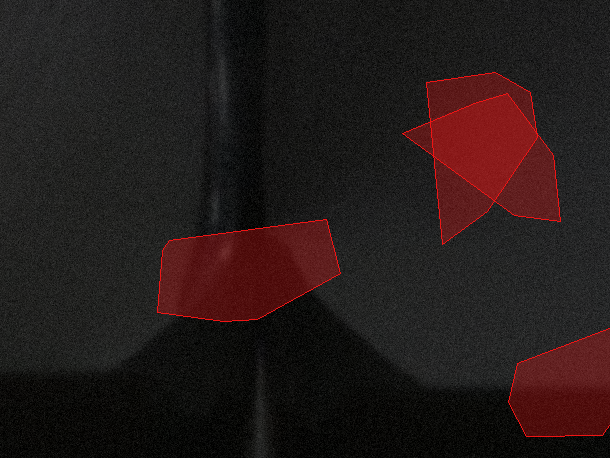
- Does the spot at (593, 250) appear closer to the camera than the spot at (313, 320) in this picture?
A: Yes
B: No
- B
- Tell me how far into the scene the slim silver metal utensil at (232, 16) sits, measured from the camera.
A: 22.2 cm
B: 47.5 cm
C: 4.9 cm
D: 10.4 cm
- D
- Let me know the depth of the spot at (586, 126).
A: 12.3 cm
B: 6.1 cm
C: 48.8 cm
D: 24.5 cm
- A
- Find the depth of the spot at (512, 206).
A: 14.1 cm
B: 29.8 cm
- A
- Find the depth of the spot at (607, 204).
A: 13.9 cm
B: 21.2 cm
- A
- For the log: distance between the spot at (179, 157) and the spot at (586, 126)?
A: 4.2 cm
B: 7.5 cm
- B
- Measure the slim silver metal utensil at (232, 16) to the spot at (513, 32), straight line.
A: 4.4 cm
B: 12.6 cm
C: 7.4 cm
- A
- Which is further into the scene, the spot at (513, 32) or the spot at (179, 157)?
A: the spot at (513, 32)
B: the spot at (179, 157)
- B
